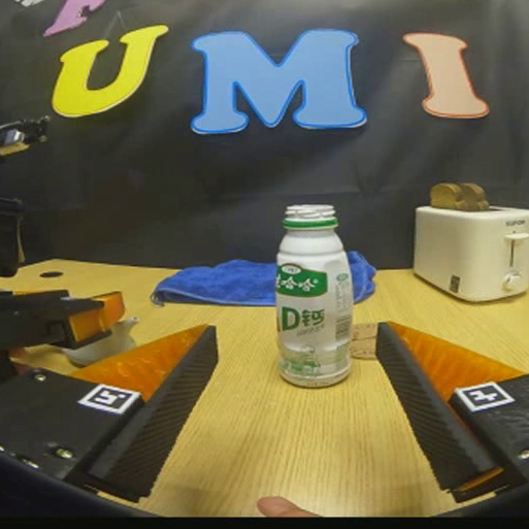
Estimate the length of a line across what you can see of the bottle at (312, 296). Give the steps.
Actual span: about 6.2 cm
Edge pixels: (274, 296), (353, 296)
Span in pixels = 353 - 274 = 79 px
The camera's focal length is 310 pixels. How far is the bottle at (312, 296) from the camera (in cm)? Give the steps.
Distance = focal length * actual span / span in pixels = 310 * 6.2 / 79 = 24.3 cm
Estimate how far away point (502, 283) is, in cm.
37.7
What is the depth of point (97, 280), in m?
0.532
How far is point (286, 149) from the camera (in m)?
0.602
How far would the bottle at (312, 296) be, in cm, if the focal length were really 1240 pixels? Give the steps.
Distance = focal length * actual span / span in pixels = 1240 * 6.2 / 79 = 97.3 cm
